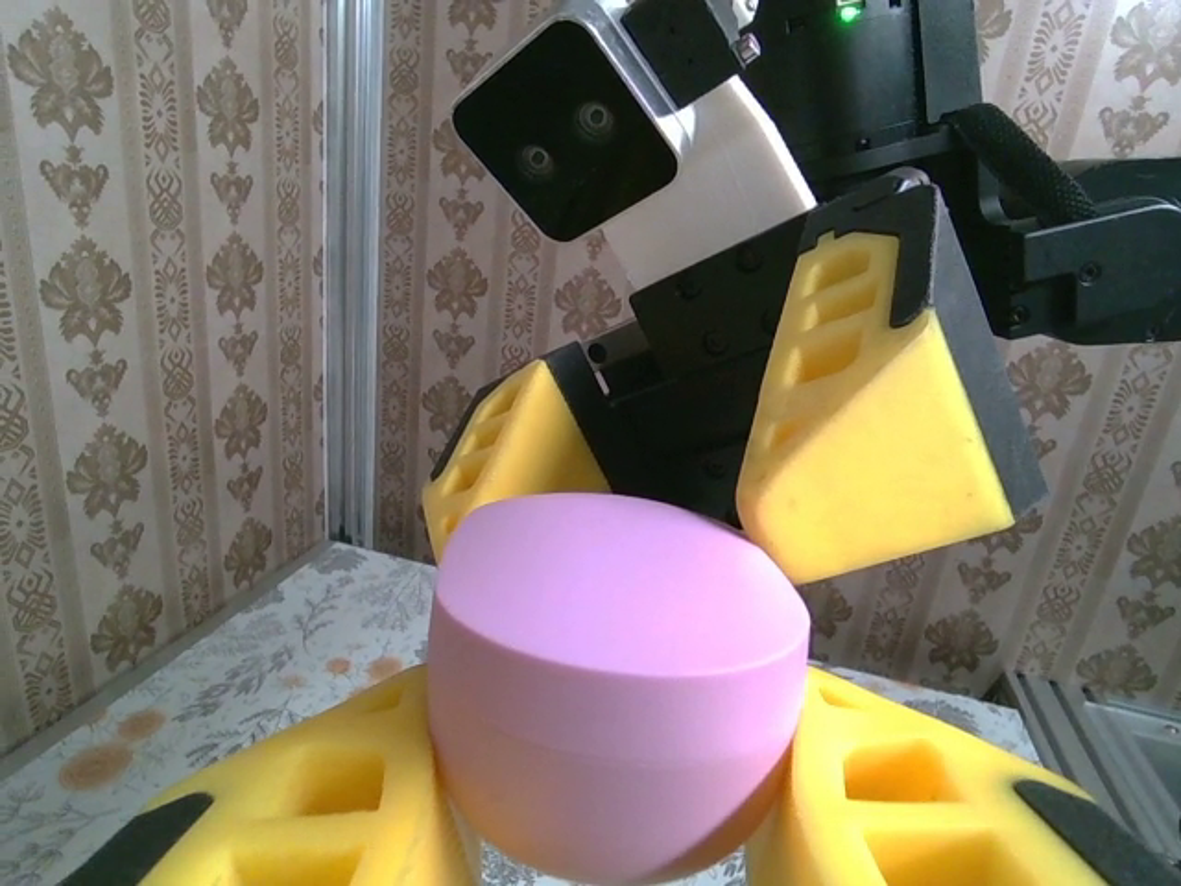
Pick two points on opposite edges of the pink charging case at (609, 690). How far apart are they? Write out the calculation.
Real span ≈ 3.8 cm
Edge pixels: (428, 664), (797, 717)
Span in the image = sqrt((797 - 428)^2 + (717 - 664)^2) = 373 px
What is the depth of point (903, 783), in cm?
7.4
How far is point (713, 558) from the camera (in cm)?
8.4
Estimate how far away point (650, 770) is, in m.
0.065
